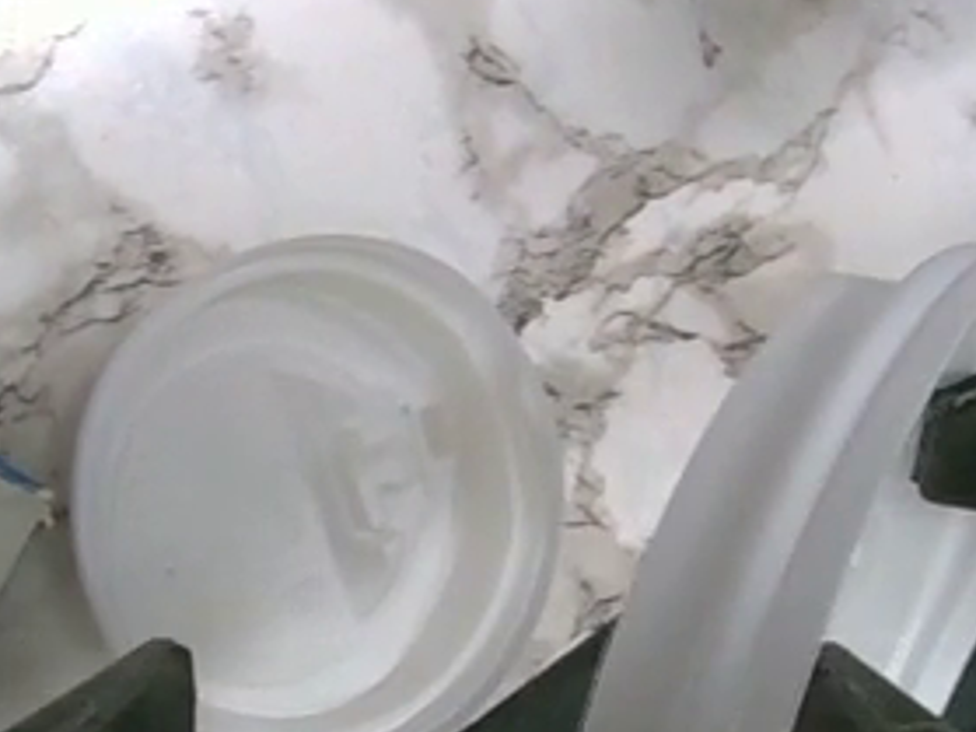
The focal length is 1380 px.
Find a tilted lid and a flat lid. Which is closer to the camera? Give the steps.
Tilted lid: pixel (750, 695), depth ≈ 12.5 cm
Flat lid: pixel (316, 502), depth ≈ 24.6 cm
Depths: 12.5 < 24.6
Closer to the camera: tilted lid
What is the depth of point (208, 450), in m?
0.231
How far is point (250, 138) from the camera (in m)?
0.255
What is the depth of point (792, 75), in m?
0.354
